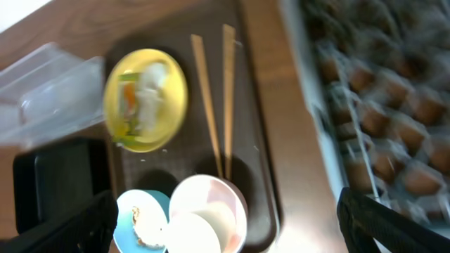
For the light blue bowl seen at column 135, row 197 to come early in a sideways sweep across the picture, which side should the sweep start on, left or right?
left
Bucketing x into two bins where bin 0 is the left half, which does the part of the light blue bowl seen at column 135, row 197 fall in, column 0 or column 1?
column 0
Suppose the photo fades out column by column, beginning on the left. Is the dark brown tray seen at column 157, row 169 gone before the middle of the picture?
yes
